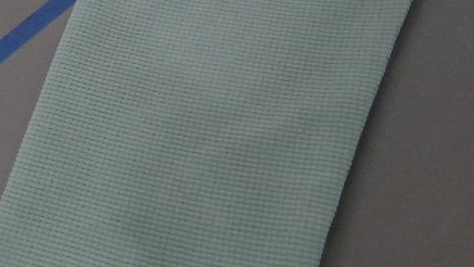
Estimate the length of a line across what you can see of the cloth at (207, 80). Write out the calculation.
Actual size ≈ 12.9 cm
Endpoints: (65, 32), (360, 132)
Apparent size = √((360 − 65)² + (132 − 32)²) = 311 px
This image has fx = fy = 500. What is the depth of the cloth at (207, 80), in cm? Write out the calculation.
Depth = focal length × actual size / apparent size = 500 × 12.9 / 311 = 20.7 cm
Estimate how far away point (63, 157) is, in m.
0.202
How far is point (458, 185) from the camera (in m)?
0.178
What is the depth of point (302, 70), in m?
0.200
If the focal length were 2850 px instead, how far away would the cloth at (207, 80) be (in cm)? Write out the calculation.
Depth = focal length × actual size / apparent size = 2850 × 12.9 / 311 = 118.2 cm
